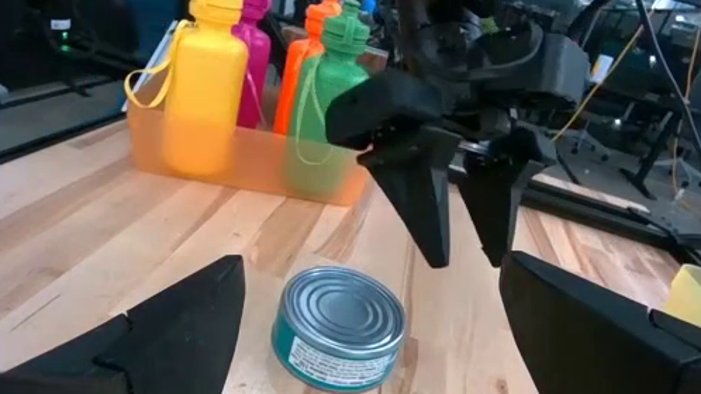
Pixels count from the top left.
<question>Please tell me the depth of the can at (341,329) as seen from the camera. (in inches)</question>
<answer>11.1 inches</answer>
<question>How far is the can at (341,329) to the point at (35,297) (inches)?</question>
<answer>7.6 inches</answer>
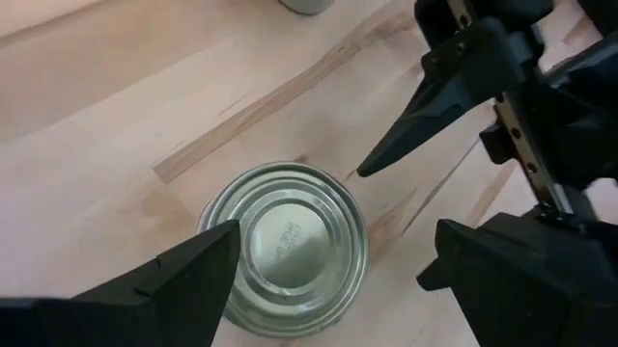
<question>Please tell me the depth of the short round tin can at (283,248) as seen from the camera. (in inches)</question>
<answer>5.5 inches</answer>
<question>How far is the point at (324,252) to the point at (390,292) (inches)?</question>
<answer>3.3 inches</answer>
